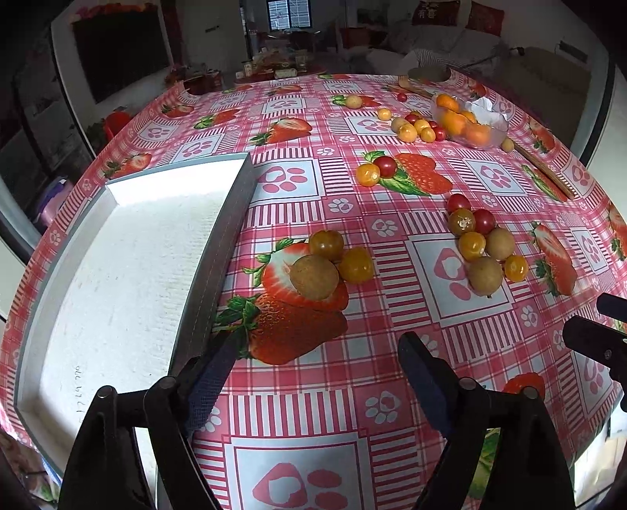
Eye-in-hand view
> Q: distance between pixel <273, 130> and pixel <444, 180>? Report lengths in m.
0.226
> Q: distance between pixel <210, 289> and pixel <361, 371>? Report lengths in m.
0.098
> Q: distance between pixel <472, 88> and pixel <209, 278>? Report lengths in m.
0.719
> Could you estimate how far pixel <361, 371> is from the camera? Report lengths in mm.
121
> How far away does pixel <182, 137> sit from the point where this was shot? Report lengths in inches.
12.7
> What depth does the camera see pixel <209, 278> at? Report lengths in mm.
132
